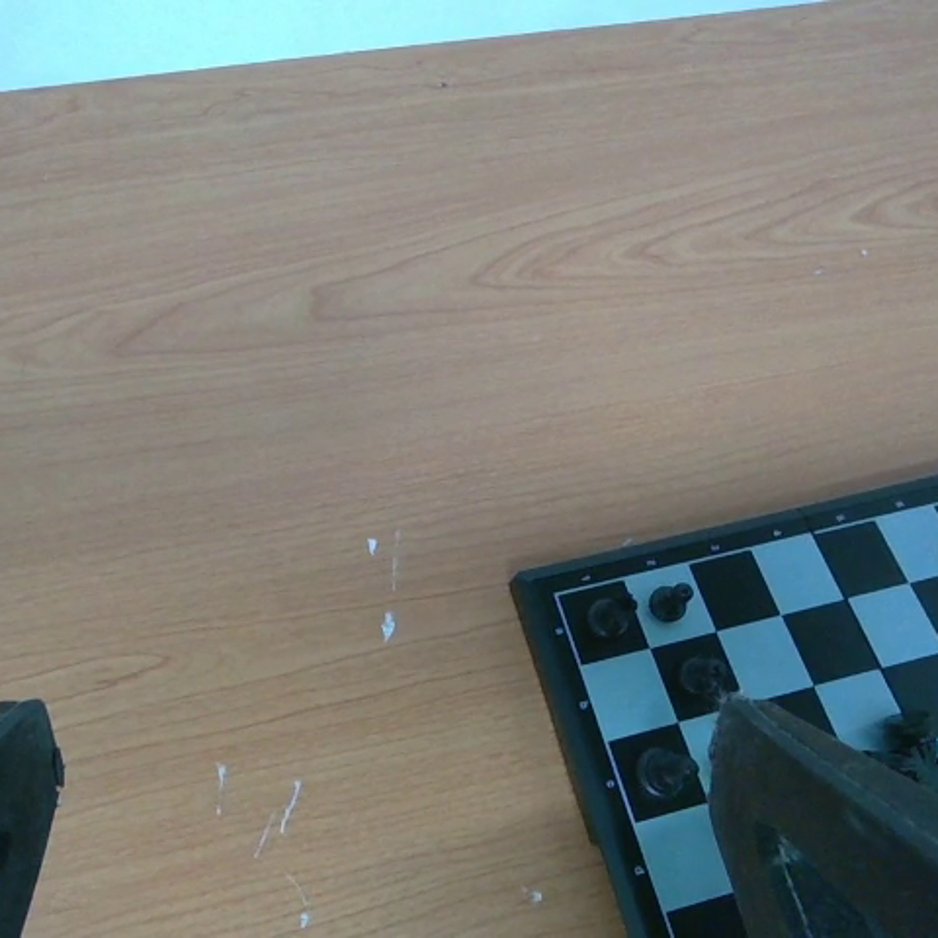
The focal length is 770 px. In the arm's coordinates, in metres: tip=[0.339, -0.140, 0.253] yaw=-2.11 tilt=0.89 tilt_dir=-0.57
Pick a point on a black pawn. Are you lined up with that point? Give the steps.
Black pawn: pixel (665, 770)
Where the gripper would land if lowered vertically: (356, 815)
Error right in the image ≈ 0.123 m
Error up in the image ≈ 0.016 m
Image right, in the arm's axes = (cos(yaw), sin(yaw)) = (cos(-2.11), sin(-2.11)) = (-0.513, -0.858)
Image up, in the arm's axes = (-sin(yaw), cos(yaw)) = (0.858, -0.513)
Move = error right * image right + error up * image up = 0.123 * (-0.513, -0.858) + 0.016 * (0.858, -0.513) = (-0.049, -0.114) m
Target = tip + move = (0.339, -0.140) + (-0.049, -0.114) = (0.290, -0.254) m
Distance to move = sqrt((-0.049)^2 + (-0.114)^2) = 0.124 m
Lined up (within 0.02 m)? 0.124 >= 0.02, so no
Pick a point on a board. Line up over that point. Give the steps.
Board: pixel (856, 610)
Where the gripper would land if lowered vertically: (356, 815)
Error right in the image ≈ 0.221 m
Error up in the image ≈ 0.083 m
Image right, in the arm's axes = (cos(yaw), sin(yaw)) = (cos(-2.11), sin(-2.11)) = (-0.513, -0.858)
Image up, in the arm's axes = (-sin(yaw), cos(yaw)) = (0.858, -0.513)
Move = error right * image right + error up * image up = 0.221 * (-0.513, -0.858) + 0.083 * (0.858, -0.513) = (-0.042, -0.232) m
Target = tip + move = (0.339, -0.140) + (-0.042, -0.232) = (0.297, -0.372) m
Distance to move = sqrt((-0.042)^2 + (-0.232)^2) = 0.236 m
Lined up already (within 0.02 m)? 0.236 >= 0.02, so no
